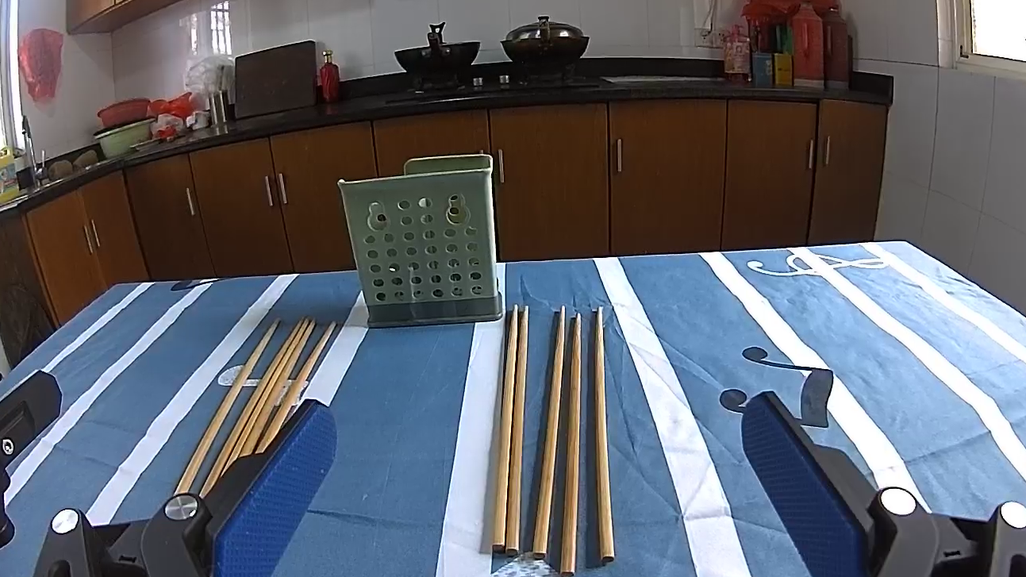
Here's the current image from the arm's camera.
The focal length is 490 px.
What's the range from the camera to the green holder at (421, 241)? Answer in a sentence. The green holder at (421, 241) lies at roughly 429 mm from the camera.
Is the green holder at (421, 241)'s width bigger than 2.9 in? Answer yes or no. Yes
